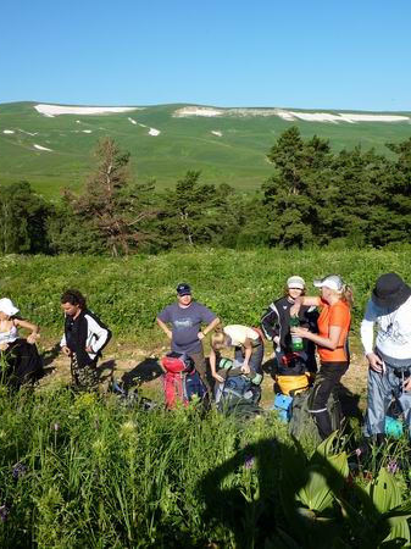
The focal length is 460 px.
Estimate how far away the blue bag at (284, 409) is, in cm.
571.7
